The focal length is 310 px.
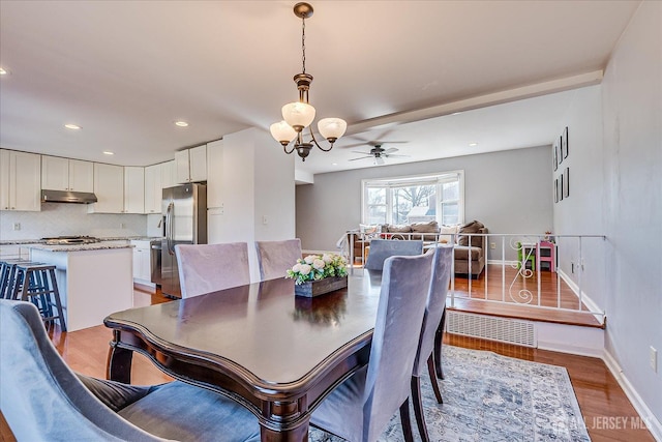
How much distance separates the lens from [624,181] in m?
2.10

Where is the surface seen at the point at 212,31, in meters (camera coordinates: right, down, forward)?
(-0.78, -1.25, 2.01)

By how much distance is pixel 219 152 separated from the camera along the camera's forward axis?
4.32 m

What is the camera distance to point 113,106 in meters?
3.17

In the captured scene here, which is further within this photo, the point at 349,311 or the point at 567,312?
the point at 567,312

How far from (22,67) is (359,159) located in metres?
5.27

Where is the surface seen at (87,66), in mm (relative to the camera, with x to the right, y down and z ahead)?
(-1912, -1210, 2398)

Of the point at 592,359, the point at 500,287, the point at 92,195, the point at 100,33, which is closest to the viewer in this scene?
the point at 100,33

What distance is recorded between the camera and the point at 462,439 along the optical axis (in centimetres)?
161

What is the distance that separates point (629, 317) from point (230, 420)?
255 cm

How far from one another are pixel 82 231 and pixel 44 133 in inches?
95.2

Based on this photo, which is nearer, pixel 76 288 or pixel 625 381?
pixel 625 381

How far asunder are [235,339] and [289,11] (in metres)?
1.85

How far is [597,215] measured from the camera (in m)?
2.92

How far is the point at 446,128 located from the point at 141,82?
3.91m

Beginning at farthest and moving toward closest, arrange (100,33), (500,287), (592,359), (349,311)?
(500,287), (592,359), (100,33), (349,311)

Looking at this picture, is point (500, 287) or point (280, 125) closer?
point (280, 125)

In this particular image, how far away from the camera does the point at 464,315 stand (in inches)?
122

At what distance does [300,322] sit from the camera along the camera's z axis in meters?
1.27

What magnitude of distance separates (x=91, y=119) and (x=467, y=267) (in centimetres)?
548

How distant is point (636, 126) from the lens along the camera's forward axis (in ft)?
6.27

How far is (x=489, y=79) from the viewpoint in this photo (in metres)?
2.70

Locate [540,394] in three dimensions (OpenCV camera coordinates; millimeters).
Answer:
(1375, 1141, 2006)
